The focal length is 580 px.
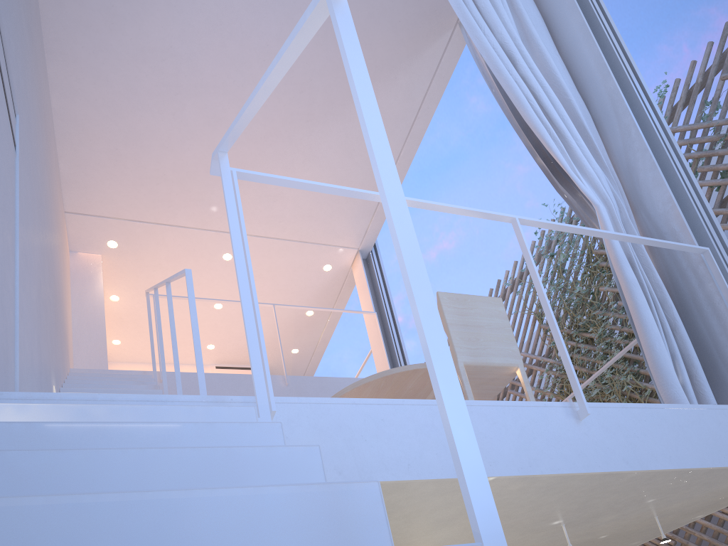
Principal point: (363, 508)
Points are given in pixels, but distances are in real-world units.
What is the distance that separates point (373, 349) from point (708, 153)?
2.24 meters

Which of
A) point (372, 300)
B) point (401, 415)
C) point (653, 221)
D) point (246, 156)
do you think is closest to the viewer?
point (401, 415)

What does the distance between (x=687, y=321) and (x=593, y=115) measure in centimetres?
86

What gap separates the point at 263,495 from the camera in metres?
0.42

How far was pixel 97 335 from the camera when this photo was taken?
3.28 m

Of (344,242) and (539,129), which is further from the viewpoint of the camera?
(344,242)

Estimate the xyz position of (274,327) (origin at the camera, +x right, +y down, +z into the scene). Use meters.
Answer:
(-0.68, -1.37, 4.43)

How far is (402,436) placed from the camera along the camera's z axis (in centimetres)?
105

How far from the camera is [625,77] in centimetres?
195

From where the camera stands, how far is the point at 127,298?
3870mm

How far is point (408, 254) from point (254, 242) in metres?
3.61

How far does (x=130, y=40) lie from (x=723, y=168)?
3.17 m

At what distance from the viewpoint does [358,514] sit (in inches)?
17.3

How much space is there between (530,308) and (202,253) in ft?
8.58

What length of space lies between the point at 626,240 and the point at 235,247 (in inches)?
43.0

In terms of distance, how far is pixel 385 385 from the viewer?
5.40 ft

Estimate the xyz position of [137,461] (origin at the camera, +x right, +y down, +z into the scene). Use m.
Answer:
(-0.20, -0.04, 0.51)

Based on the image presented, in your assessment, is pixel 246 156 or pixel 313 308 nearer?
pixel 246 156

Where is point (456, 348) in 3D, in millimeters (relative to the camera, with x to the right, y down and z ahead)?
(219, -381, 1389)

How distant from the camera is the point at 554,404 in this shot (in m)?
1.21

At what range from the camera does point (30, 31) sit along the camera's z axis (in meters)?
1.94

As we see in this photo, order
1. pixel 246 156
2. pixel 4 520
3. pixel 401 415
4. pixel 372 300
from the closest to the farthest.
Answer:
pixel 4 520 → pixel 401 415 → pixel 246 156 → pixel 372 300

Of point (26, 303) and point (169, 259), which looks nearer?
point (26, 303)
